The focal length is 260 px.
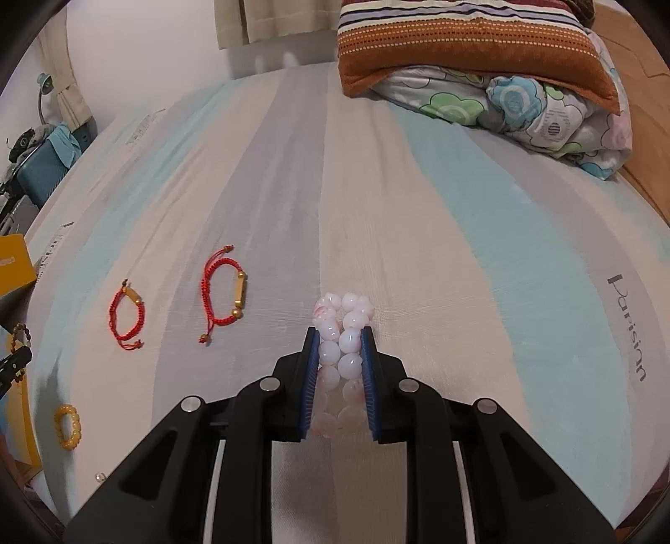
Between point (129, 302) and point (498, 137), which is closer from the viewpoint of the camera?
point (129, 302)

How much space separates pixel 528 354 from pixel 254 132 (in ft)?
1.835

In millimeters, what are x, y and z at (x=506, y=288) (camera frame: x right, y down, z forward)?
(154, 14, 206)

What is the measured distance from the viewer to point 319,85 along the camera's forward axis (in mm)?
593

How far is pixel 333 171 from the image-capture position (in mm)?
335

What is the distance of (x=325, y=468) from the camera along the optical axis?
13.4 cm

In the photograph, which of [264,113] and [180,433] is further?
[264,113]

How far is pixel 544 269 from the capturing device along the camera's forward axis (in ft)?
0.701

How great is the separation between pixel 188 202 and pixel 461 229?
0.361 meters

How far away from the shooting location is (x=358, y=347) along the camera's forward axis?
11.8 centimetres

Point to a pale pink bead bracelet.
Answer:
(341, 335)

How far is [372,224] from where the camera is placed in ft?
0.867

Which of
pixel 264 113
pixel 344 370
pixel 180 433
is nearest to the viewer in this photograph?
pixel 180 433

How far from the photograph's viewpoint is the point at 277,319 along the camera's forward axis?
0.202 metres

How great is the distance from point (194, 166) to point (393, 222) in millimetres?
373

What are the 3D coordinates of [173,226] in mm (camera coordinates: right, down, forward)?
(-223, -61, 285)

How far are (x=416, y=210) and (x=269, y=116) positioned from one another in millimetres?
434

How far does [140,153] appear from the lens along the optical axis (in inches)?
19.36
